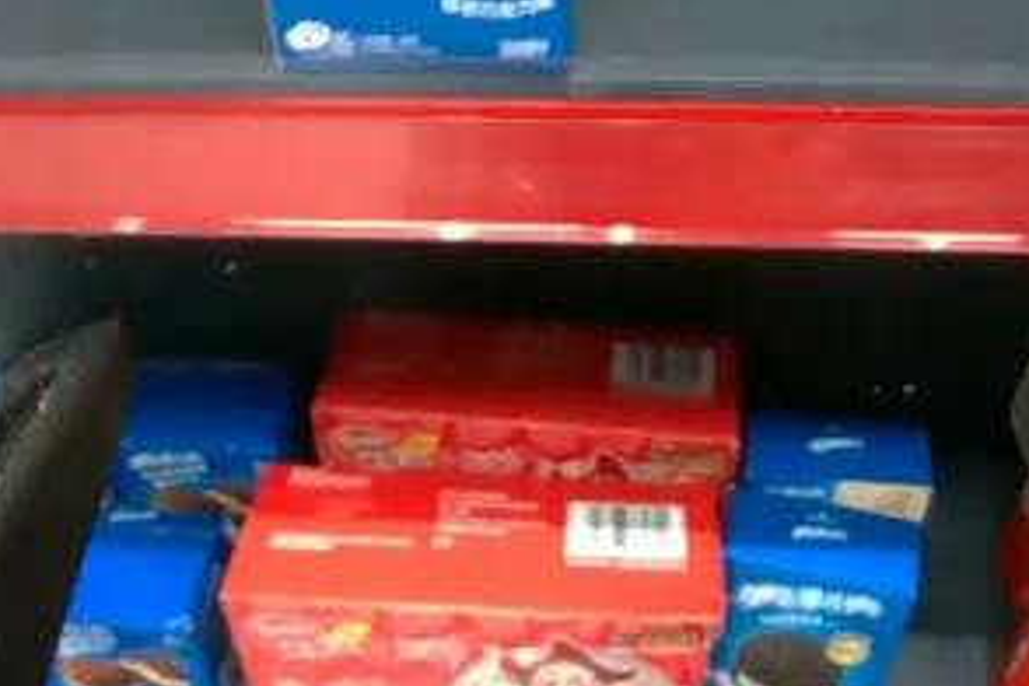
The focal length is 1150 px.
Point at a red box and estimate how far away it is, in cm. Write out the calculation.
Pixel: (470, 614)
Edge pixels: (225, 607), (714, 631)
Size in pixels = √((714 − 225)² + (631 − 607)²) = 490 px
Physical size ≈ 24.9 cm
Depth = focal length × physical size ÷ size in pixels = 1150 × 24.9 ÷ 490 = 58.4 cm
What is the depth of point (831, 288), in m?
0.720
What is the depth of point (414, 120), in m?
0.349
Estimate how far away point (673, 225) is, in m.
0.352
